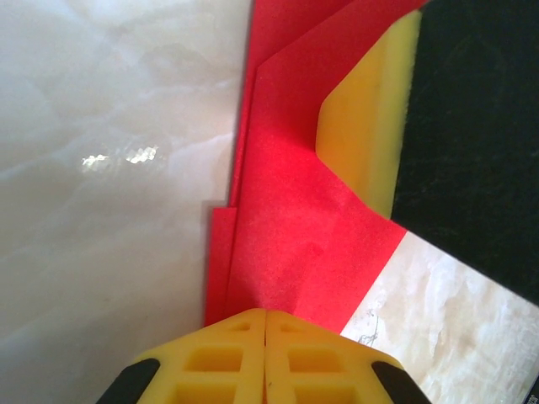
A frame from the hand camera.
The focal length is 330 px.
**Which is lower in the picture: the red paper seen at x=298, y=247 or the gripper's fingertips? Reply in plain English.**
In the picture, the gripper's fingertips appear lower than the red paper seen at x=298, y=247.

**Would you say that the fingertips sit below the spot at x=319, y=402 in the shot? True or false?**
False.

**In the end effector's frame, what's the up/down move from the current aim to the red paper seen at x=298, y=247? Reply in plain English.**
1.5cm up relative to the gripper axis.

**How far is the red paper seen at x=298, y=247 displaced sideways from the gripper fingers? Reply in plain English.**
Estimate: 1.0cm to the right.

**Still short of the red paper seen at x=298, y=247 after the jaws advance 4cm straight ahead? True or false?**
false

